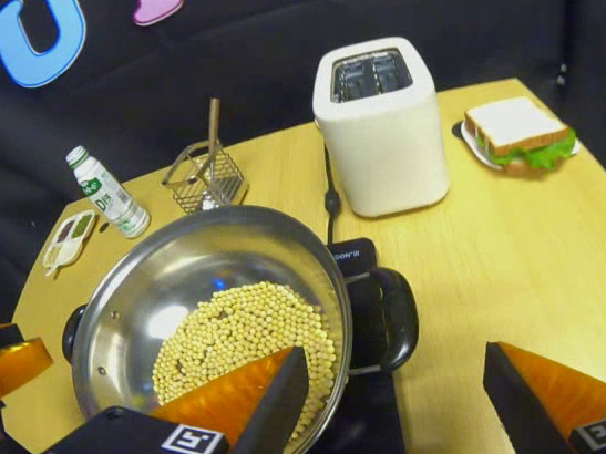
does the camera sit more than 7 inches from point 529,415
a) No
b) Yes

a)

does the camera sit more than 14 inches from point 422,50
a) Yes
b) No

a)

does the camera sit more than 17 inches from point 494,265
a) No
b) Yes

a)

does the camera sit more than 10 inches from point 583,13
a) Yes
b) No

a)

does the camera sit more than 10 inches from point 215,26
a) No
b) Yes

b)

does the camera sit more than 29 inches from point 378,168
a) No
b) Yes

a)

